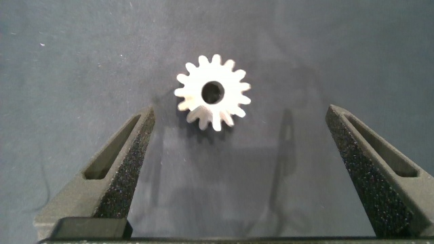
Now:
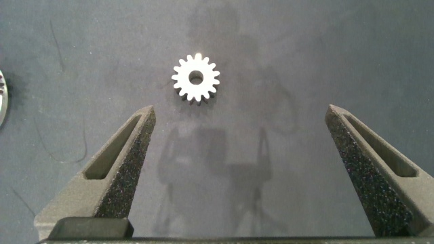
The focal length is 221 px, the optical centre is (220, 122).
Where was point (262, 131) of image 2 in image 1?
[299, 162]
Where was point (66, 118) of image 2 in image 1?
[13, 148]
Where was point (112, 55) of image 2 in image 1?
[79, 50]
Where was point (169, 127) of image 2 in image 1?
[171, 159]
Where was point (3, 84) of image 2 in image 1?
out of view
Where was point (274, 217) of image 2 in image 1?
out of view
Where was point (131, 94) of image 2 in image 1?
[112, 111]
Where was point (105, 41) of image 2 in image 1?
[65, 26]
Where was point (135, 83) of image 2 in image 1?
[118, 93]
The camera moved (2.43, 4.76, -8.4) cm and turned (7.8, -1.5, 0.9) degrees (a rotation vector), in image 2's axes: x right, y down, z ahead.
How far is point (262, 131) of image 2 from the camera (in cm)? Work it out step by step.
In image 1: (299, 162)
Lens distortion: small
With the camera's turn undone = (299, 162) rotated by (-7.8, 1.5, -0.9) degrees = (309, 193)
Shift in y = 193 - 131 = 62 px
Pixels from centre = 193 - 122 = 71 px
Depth = (focal length * move down - pixels from centre * move ahead) / shift = (221 * 4.76 - 71 * (-8.4)) / 62 = (1051.96 - (-596.4)) / 62 = 1648.36 / 62 = 26.6 cm
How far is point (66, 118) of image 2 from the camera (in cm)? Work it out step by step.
In image 1: (13, 148)
Lens distortion: small
With the camera's turn undone = (13, 148) rotated by (-7.8, 1.5, -0.9) degrees = (19, 181)
Shift in y = 181 - 118 = 63 px
Pixels from centre = 181 - 122 = 59 px
Depth = (focal length * move down - pixels from centre * move ahead) / shift = (221 * 4.76 - 59 * (-8.4)) / 63 = (1051.96 - (-495.6)) / 63 = 1547.56 / 63 = 24.6 cm
